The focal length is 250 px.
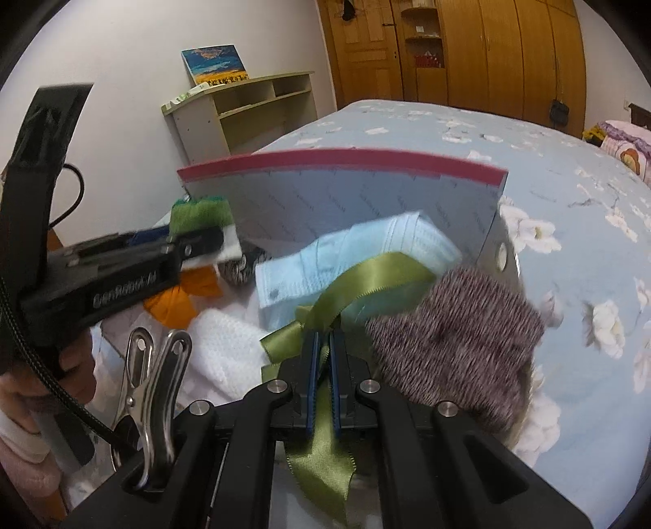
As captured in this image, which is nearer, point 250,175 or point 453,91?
point 250,175

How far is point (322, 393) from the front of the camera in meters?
0.098

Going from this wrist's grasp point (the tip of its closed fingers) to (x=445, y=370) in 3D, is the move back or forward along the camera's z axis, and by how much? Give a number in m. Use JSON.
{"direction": "back", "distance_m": 0.044}

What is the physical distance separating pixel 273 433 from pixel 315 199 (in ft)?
0.535

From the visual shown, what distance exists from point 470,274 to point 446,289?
0.013 meters

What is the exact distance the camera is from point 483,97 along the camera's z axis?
1626mm

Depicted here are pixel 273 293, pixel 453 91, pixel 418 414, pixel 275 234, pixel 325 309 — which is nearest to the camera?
pixel 418 414

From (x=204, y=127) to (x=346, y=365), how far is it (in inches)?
55.11

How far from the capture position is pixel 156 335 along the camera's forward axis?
0.536ft

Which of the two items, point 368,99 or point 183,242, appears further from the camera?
point 368,99

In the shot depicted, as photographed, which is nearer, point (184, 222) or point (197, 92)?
point (184, 222)

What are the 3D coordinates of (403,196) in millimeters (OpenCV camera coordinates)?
(52, -52, 158)

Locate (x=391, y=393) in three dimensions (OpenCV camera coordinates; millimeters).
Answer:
(21, 39, 73)

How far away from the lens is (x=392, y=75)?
2244 millimetres

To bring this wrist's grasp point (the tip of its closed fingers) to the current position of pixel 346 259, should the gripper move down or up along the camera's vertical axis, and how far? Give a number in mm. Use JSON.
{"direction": "up", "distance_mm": 45}

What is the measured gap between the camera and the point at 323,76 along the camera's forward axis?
2.399m

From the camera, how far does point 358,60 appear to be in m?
2.253

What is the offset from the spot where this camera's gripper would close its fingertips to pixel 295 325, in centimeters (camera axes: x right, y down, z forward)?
(-1.8, -0.7, 0.9)

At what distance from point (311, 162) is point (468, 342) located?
0.145m

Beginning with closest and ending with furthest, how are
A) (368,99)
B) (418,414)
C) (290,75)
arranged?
(418,414) < (290,75) < (368,99)

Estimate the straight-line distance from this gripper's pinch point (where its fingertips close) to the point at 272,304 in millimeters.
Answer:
42

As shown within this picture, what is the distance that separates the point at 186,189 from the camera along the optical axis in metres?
0.216

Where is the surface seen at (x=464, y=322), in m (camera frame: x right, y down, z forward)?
(0.058, 0.020, 0.092)

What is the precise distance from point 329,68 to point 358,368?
3.580 m

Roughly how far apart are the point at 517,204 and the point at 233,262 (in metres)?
0.324

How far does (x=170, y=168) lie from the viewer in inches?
46.05

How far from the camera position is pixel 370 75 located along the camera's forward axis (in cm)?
236.3
